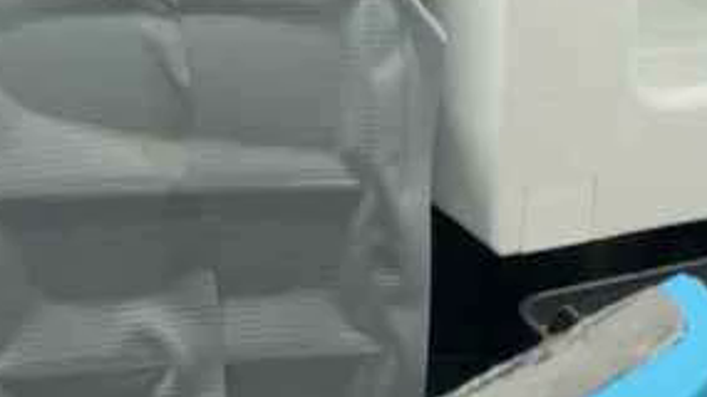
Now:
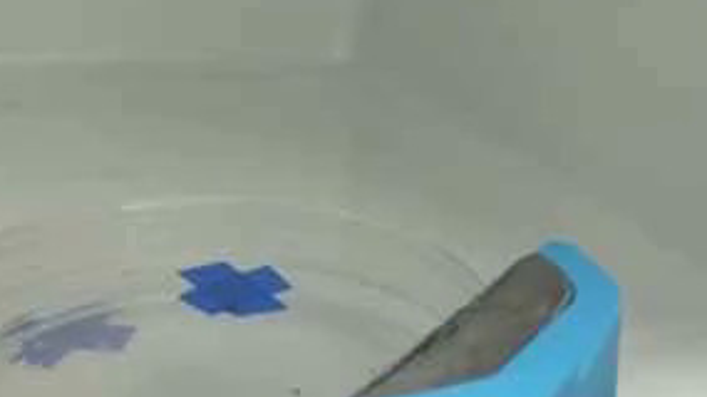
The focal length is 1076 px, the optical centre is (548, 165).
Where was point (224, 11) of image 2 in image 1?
out of view
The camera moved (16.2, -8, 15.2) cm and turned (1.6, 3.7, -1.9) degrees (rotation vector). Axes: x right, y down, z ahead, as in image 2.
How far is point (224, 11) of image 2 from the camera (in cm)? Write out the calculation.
In image 1: out of view, so can't triangulate
Depth by eye ≈ 40.6 cm
